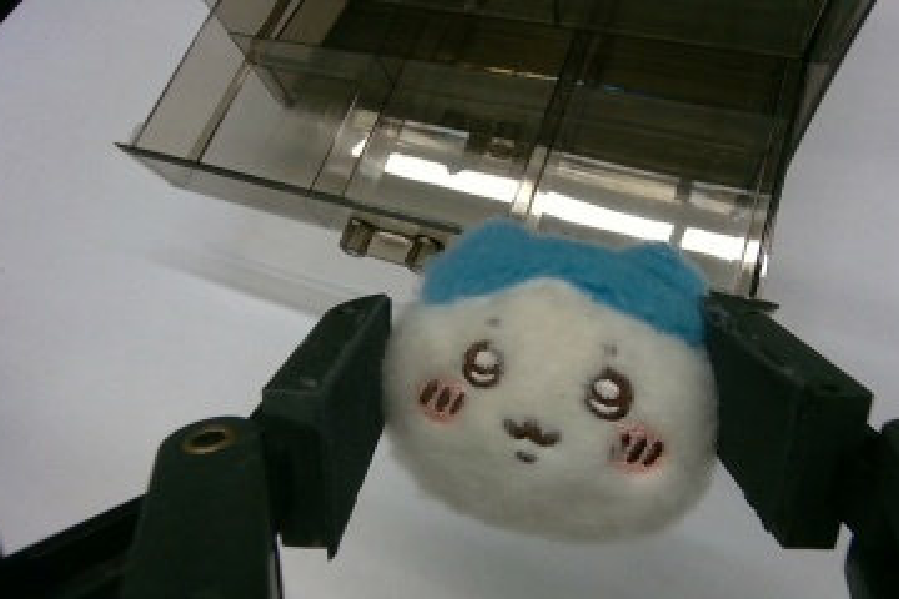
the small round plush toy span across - 5.2 cm
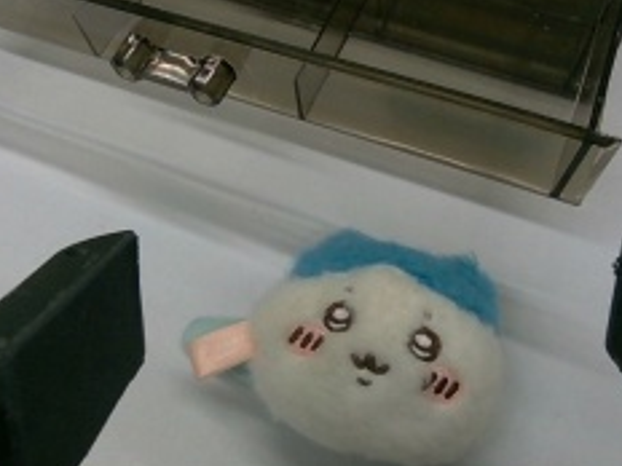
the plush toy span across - 6.3 cm
